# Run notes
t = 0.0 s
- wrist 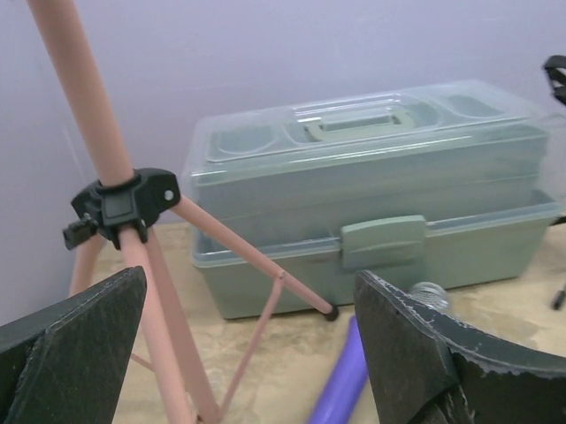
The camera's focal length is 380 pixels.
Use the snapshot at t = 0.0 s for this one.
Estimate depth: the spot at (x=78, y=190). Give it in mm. 641 millimetres
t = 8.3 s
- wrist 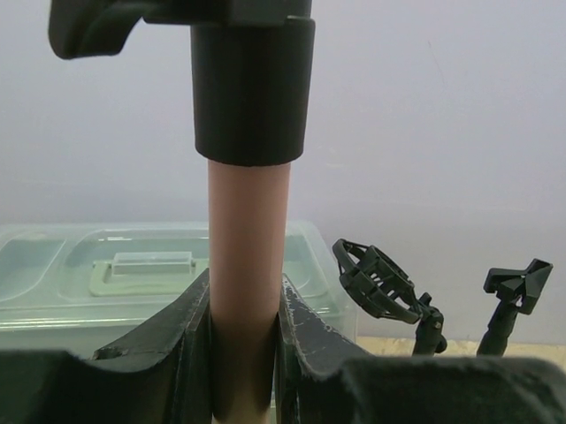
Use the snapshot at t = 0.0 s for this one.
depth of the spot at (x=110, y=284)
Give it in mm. 116 millimetres
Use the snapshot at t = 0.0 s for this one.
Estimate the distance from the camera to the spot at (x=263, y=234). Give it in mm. 428 millimetres
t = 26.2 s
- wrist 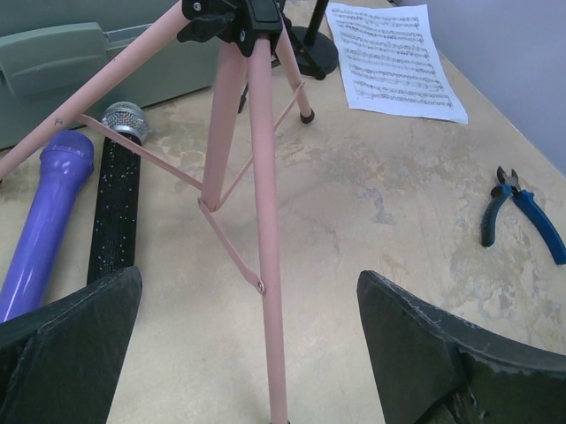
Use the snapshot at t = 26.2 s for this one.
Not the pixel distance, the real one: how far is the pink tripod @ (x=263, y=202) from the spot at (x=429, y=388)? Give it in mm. 163 millimetres
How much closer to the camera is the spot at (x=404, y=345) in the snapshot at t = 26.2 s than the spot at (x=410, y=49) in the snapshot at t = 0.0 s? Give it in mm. 446 millimetres
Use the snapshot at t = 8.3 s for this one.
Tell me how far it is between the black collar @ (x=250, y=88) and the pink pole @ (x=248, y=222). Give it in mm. 30 millimetres
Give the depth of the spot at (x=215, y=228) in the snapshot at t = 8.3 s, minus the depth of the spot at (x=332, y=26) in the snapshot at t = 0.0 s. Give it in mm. -440 millimetres
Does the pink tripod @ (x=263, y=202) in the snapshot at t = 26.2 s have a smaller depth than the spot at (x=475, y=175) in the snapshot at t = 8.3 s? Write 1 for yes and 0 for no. 1
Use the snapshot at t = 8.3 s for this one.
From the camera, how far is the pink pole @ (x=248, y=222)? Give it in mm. 89 millimetres
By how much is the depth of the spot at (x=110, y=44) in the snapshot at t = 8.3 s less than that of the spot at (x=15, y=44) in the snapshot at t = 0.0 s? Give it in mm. 463 millimetres
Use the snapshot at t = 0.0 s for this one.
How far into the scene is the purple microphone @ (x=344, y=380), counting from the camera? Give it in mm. 368 millimetres
